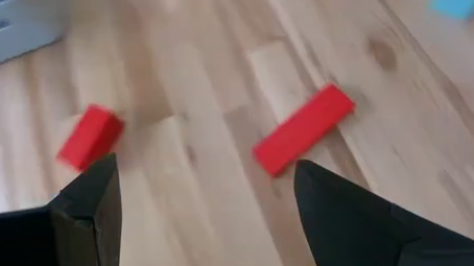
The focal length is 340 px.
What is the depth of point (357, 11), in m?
0.32
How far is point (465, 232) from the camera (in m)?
0.24
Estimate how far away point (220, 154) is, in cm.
30.2
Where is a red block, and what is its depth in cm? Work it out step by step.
Location: (299, 134)
Endpoints: (261, 164), (344, 94)
Size in the image = √((344 - 261)² + (164 - 94)²) = 109 px
Actual size ≈ 9.0 cm
Distance = focal length × actual size / size in the image = 340 × 9.0 / 109 = 28.1 cm
